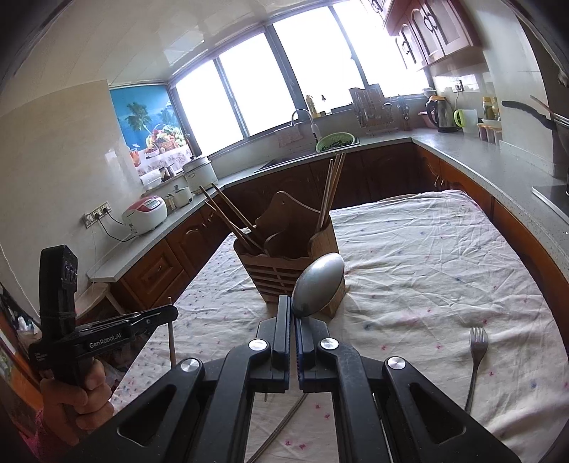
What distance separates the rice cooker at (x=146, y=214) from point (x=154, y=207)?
About 0.08 metres.
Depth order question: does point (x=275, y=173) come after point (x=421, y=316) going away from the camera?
Yep.
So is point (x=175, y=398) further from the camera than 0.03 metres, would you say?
Yep.
